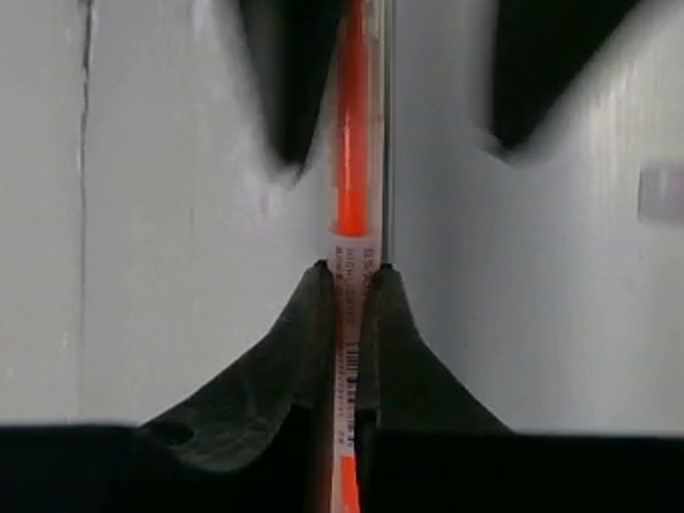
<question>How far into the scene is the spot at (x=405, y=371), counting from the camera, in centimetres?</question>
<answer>Somewhere near 9.5 cm.</answer>
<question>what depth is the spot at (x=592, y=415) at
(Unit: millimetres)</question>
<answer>The spot at (x=592, y=415) sits about 359 mm away.</answer>
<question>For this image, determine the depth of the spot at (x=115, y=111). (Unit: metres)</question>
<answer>It's 0.400 m away.</answer>
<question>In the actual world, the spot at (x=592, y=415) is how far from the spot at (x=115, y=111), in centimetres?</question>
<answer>It's about 27.3 cm.</answer>
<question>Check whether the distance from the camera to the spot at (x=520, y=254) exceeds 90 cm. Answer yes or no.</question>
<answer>no</answer>
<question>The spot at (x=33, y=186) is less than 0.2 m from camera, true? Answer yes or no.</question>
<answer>no</answer>
